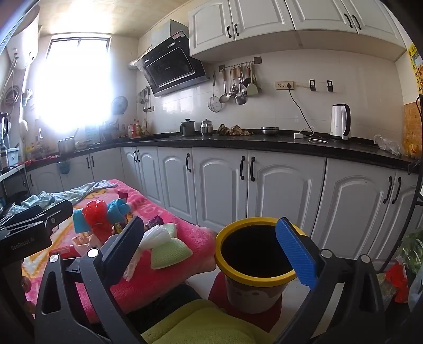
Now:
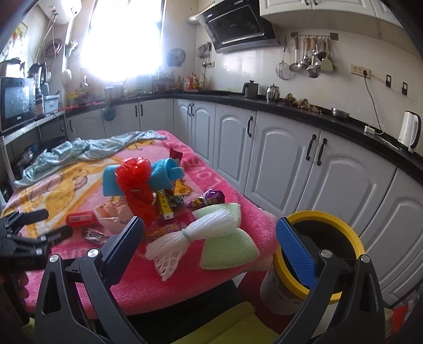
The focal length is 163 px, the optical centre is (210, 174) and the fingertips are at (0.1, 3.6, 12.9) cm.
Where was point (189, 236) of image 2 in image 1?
[140, 248]
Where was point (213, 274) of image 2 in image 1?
[163, 273]
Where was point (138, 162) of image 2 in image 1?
[97, 203]
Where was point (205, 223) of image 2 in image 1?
[147, 235]
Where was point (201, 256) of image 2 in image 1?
[150, 260]
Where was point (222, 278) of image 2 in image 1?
[171, 276]
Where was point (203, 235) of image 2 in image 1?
[149, 245]
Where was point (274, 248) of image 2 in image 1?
[211, 250]
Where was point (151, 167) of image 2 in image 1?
[107, 206]
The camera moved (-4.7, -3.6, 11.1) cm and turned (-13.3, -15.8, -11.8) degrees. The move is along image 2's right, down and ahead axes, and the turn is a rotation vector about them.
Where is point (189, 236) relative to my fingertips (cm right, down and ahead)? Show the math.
Same point in image 1: (140, 248)
Lens distortion: too large to triangulate
Depth ≈ 20.8 cm
Right of the camera ≈ -2.7 cm
Down from the camera ≈ 8.5 cm
Offset = (right, down, depth) − fingertips = (-2.7, 8.5, 20.8) − (0.1, 3.6, 12.9) = (-2.8, 4.9, 7.9) cm
If I closed now, would that point be between the fingertips? no
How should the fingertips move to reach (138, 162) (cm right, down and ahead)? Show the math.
Same point in image 1: (97, 203)
Lens distortion: too large to triangulate
Depth ≈ 25.0 cm
Right of the camera ≈ -11.8 cm
Down from the camera ≈ -1.9 cm
Offset = (right, down, depth) − fingertips = (-11.8, -1.9, 25.0) − (0.1, 3.6, 12.9) = (-11.9, -5.5, 12.1) cm
If I closed now, would that point be between the fingertips? no
